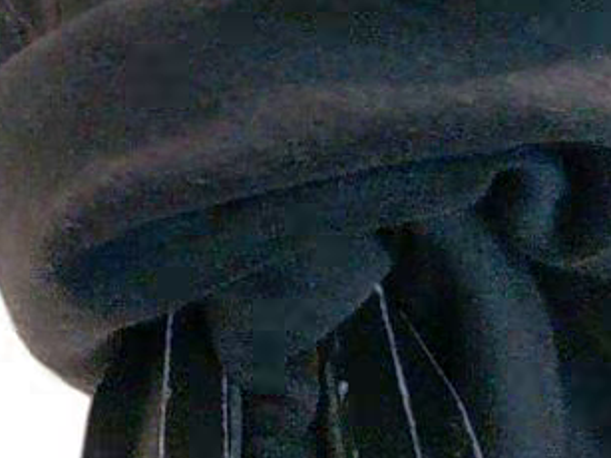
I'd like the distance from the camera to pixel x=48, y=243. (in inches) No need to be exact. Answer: 3 in
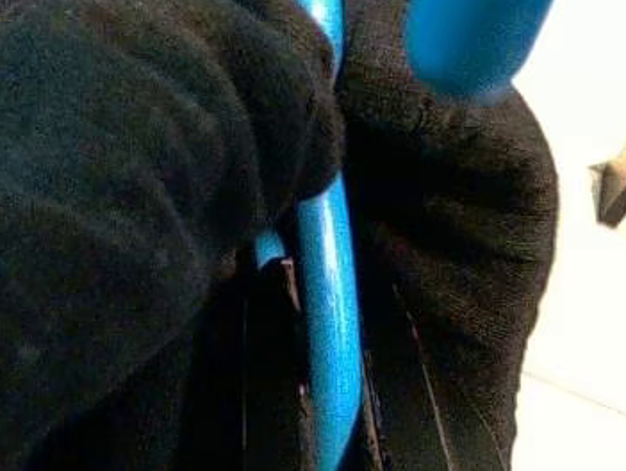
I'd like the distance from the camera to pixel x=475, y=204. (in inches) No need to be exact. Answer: 4 in
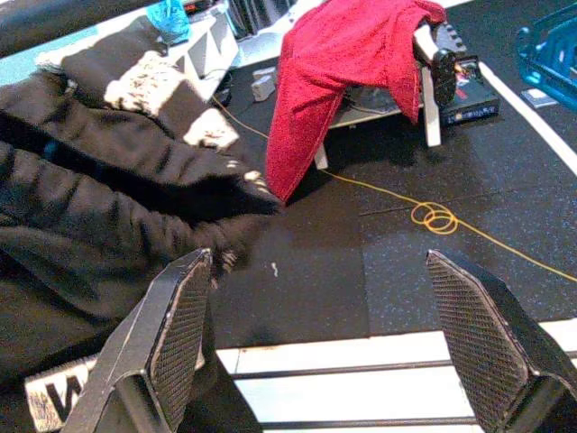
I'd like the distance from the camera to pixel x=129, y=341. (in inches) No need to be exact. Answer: 3 in
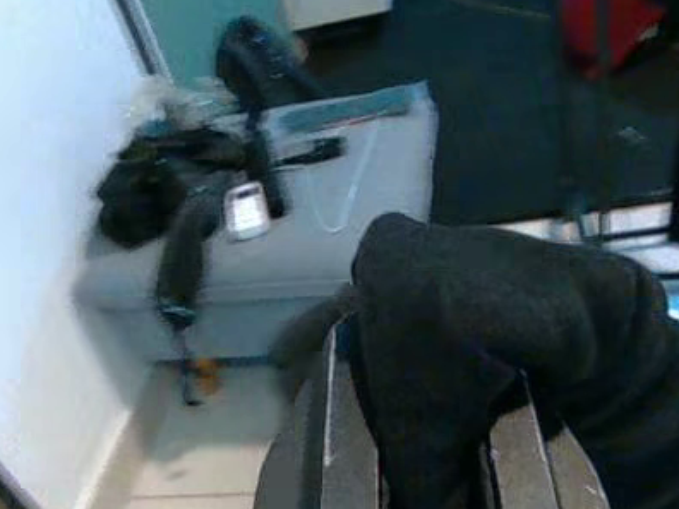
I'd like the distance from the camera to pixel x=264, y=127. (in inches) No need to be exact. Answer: 48 in
